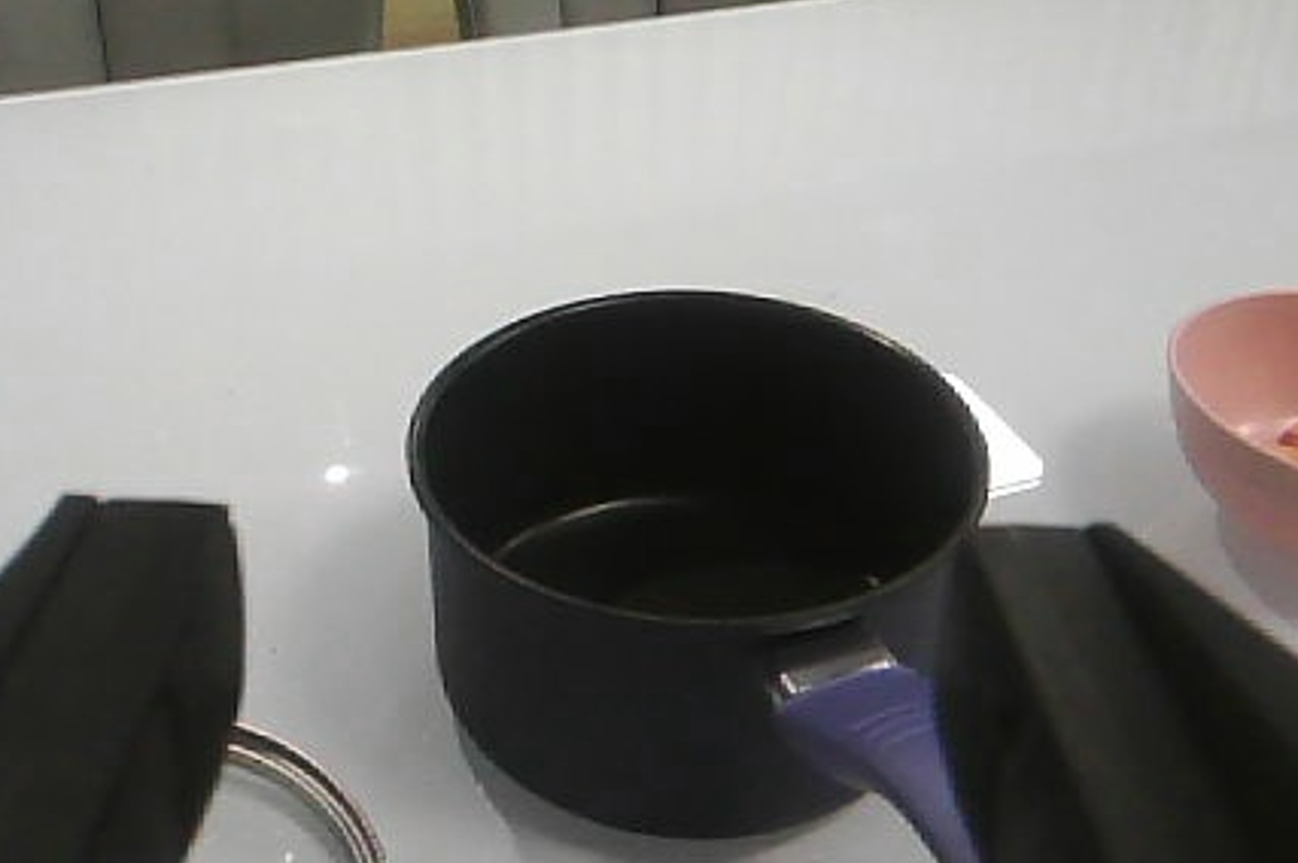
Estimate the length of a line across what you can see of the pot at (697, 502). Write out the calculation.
Real span ≈ 17.3 cm
Edge pixels: (695, 292), (702, 836)
Span in pixels = √((702 - 695)² + (836 - 292)²) = 544 px
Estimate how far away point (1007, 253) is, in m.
0.730
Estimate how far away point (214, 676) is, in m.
0.103
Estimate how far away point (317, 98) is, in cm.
89.6
